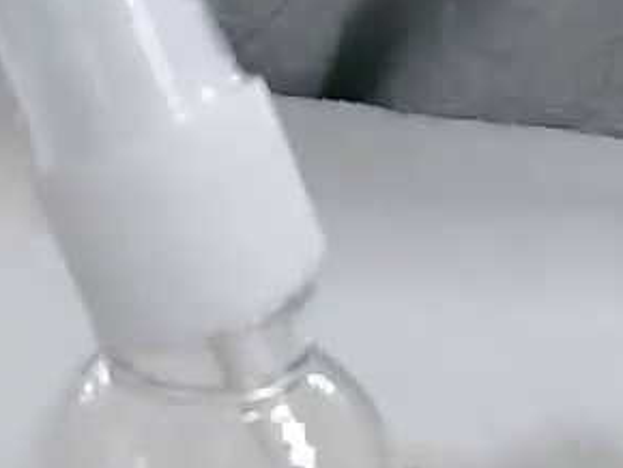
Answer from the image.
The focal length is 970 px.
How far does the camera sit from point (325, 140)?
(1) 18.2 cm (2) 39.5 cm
(2) 39.5 cm

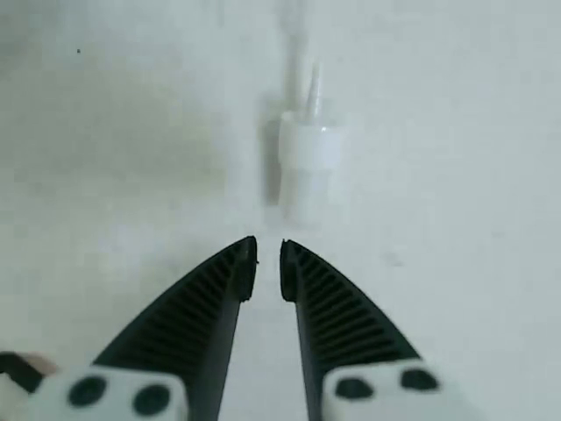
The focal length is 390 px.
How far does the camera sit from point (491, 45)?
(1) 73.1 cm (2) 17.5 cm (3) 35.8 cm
(2) 17.5 cm

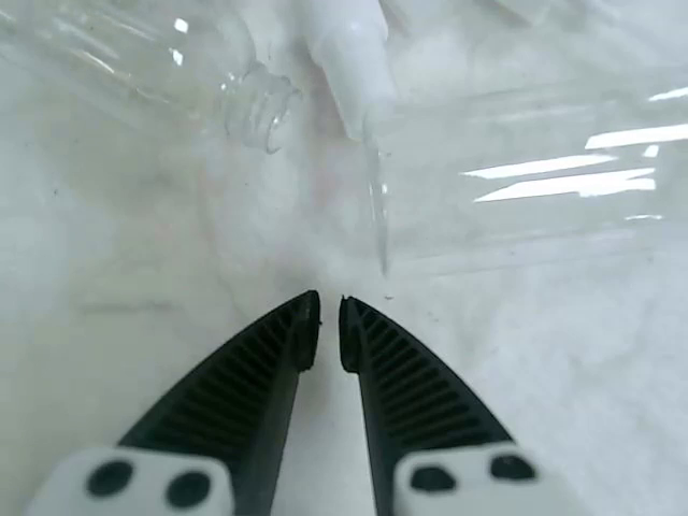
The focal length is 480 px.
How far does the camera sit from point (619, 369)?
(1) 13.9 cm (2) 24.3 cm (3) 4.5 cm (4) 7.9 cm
(1) 13.9 cm

